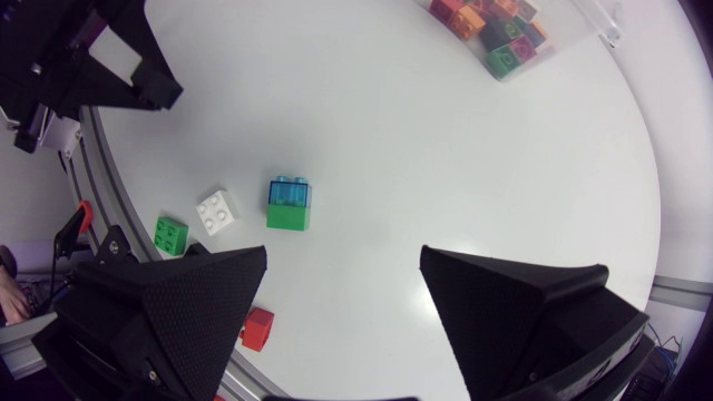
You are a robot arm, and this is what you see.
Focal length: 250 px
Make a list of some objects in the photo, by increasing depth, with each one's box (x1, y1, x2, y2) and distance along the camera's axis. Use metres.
- white toy brick: [518, 0, 539, 23], 0.134 m
- green toy brick: [504, 21, 522, 39], 0.167 m
- red toy brick: [509, 36, 536, 63], 0.173 m
- orange toy brick: [238, 307, 274, 352], 0.192 m
- green toy brick: [266, 204, 311, 231], 0.198 m
- blue and green block: [266, 176, 312, 231], 0.199 m
- green toy brick: [154, 217, 188, 256], 0.205 m
- white toy brick: [196, 189, 240, 236], 0.210 m
- green toy brick: [486, 45, 520, 78], 0.211 m
- orange toy brick: [450, 7, 486, 40], 0.214 m

